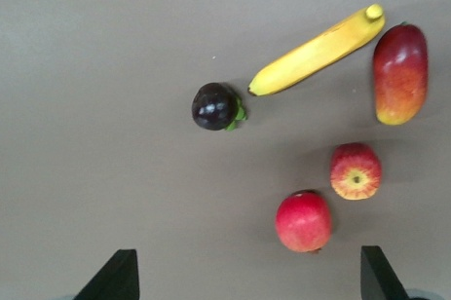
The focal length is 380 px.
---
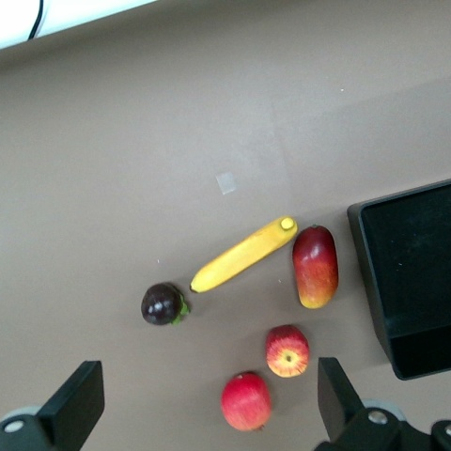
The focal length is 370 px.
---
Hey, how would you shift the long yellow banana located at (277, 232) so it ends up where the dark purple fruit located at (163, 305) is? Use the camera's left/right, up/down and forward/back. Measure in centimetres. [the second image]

16.3 centimeters to the left; 10.5 centimeters down; 2.0 centimeters forward

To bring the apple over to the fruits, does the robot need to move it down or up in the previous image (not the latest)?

down

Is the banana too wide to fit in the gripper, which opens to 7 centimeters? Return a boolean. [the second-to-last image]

false

